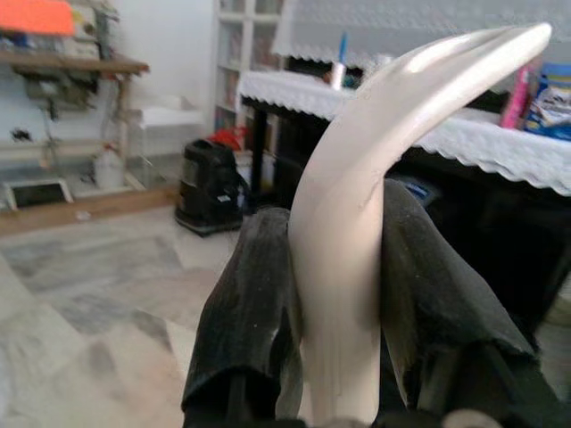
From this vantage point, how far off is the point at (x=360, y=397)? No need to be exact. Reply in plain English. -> Maybe 0.09 metres.
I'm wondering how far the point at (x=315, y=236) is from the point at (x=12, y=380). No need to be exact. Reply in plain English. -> It comes to 1.12 metres.
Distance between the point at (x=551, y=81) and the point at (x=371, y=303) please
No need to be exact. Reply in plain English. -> Around 1.13 metres.
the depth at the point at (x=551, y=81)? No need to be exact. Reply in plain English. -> Approximately 0.91 metres.
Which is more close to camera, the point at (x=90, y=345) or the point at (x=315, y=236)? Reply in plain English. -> Looks like the point at (x=315, y=236).
